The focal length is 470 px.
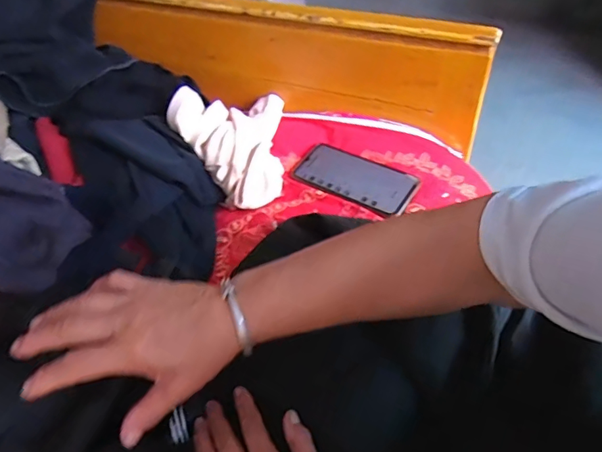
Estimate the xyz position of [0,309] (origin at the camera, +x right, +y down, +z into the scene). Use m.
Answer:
(-0.314, 0.088, 0.493)

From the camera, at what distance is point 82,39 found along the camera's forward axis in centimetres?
73.0

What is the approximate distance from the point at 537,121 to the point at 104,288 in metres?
1.49

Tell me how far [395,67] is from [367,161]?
12.4 cm

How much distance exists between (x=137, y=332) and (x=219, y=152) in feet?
1.12

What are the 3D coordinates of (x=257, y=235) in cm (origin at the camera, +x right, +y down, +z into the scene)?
(-5.5, 1.2, 59.7)

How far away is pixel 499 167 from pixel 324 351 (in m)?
1.12

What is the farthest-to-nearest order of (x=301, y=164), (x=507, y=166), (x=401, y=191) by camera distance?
(x=507, y=166), (x=301, y=164), (x=401, y=191)

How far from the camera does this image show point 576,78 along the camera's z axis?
1500 mm

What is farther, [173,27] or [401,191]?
[173,27]

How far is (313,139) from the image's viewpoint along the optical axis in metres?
0.68

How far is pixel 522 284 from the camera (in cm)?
30.9

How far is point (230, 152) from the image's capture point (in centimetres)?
63.1

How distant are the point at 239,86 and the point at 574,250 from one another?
573mm

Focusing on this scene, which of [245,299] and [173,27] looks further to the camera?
[173,27]

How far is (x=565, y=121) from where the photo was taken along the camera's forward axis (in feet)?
4.80

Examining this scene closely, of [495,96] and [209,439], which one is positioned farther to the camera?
[495,96]

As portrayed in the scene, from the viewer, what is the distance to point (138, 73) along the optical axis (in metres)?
0.73

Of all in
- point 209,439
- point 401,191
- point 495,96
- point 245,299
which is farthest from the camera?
point 495,96

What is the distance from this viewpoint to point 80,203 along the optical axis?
605mm

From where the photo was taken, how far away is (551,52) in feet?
5.17

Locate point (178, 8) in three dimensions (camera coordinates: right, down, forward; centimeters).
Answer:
(-17.4, -30.9, 66.8)

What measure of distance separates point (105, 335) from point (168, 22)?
1.710 feet
